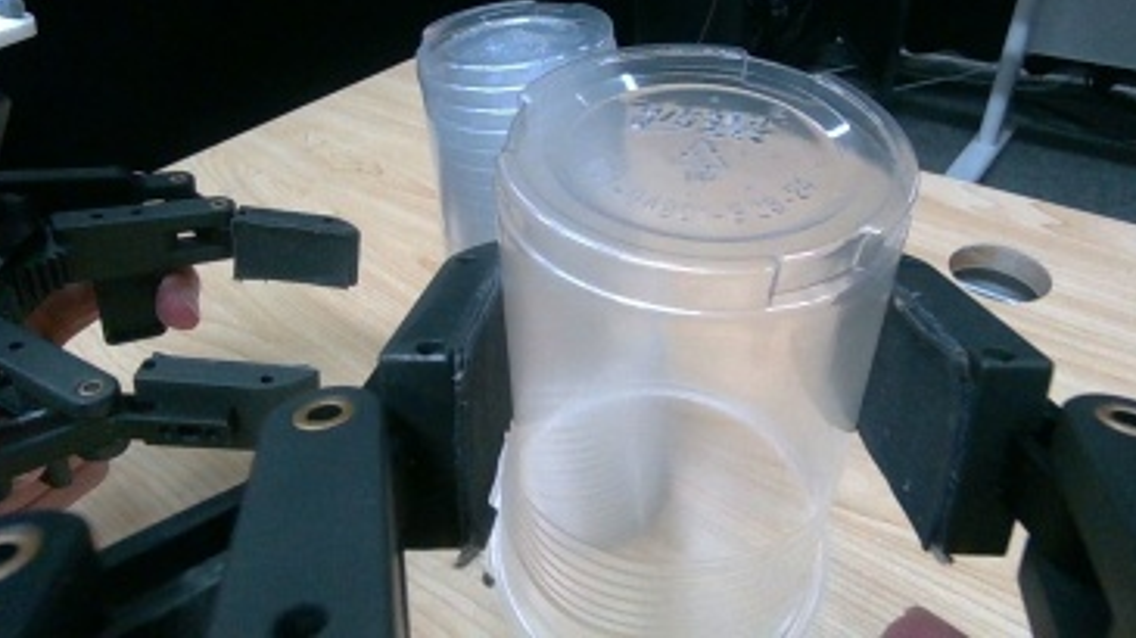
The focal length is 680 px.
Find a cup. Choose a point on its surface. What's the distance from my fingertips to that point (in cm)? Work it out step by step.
Where the fingertips would meet: at (665, 303), depth ≈ 11.2 cm
Cup: at (708, 175), depth ≈ 7.4 cm
Ahead = object depth − fingertip depth = 7.4 − 11.2 = -3.8 cm
Right of the fingertips ≈ 0.2 cm
Down from the fingertips ≈ -1.6 cm
Total distance = √(ahead² + right² + down²) = √((-3.8)² + 0.2² + (-1.6)²) = 4.1 cm
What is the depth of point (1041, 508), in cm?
6.7
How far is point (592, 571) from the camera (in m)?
0.09
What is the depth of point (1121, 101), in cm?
175.3
